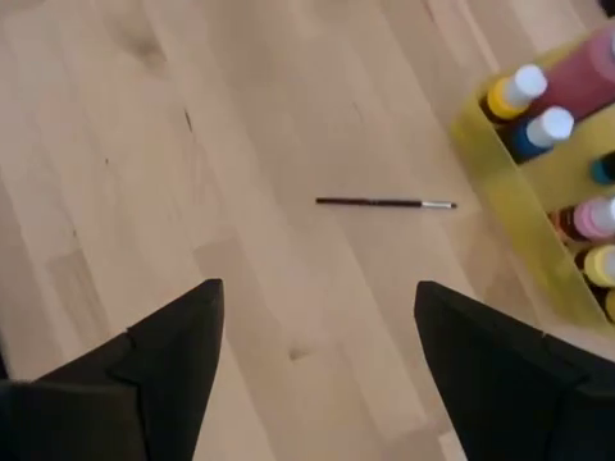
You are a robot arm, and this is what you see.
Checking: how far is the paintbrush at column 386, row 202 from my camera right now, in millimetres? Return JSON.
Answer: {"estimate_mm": 415}
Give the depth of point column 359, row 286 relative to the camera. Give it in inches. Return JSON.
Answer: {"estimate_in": 15.8}
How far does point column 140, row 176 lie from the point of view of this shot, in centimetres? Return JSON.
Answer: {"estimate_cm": 39.6}
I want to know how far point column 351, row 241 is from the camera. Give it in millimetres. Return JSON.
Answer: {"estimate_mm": 407}
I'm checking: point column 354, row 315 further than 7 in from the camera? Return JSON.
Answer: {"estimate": true}
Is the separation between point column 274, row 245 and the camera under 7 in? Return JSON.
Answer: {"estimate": false}
